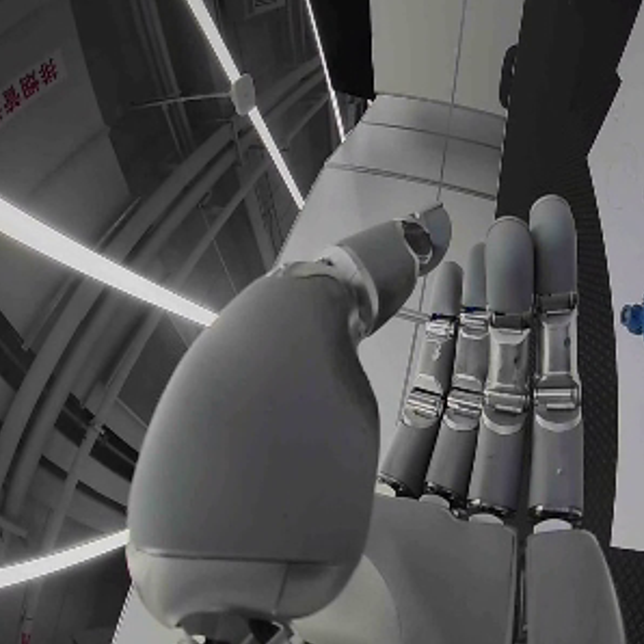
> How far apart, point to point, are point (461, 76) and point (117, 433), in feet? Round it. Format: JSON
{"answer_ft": 10}
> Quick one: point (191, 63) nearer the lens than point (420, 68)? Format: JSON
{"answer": false}
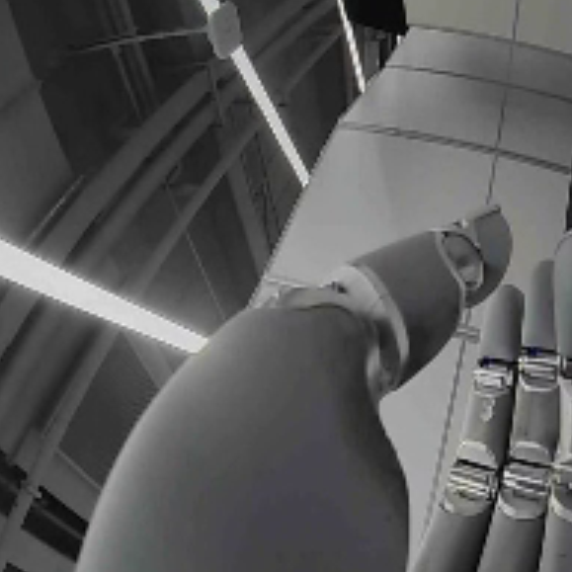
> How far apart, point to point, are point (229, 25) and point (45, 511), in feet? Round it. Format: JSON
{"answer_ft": 8}
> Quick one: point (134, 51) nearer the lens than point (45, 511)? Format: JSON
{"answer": false}
